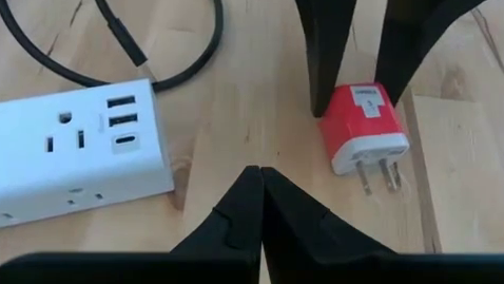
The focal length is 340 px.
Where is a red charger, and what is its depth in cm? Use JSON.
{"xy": [363, 133], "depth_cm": 16.6}
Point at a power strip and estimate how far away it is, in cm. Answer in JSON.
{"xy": [21, 161], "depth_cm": 14.1}
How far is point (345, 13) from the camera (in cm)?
15.5
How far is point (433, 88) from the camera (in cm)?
22.2
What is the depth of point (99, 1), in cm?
19.2
